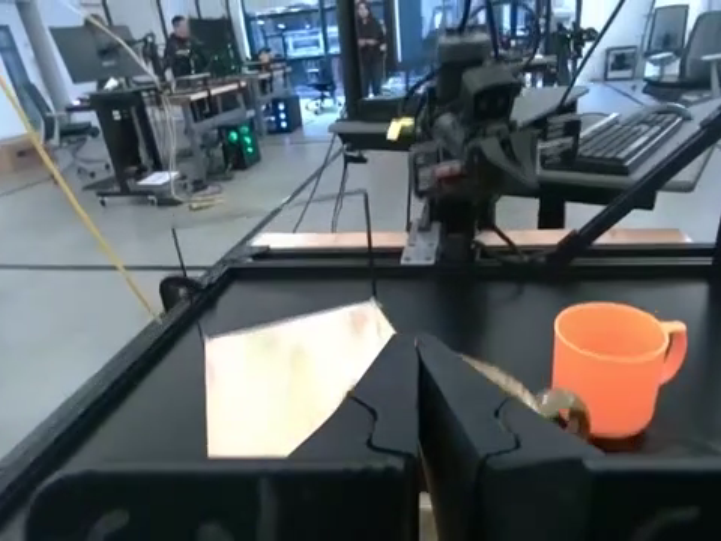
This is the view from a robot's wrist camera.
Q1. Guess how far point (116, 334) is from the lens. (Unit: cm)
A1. 267.1 cm

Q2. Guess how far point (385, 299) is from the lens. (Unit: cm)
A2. 68.8 cm

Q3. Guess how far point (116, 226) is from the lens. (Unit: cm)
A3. 446.0 cm

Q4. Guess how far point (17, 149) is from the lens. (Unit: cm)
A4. 615.6 cm

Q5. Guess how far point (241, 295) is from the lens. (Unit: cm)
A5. 75.2 cm

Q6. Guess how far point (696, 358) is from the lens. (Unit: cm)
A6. 50.2 cm

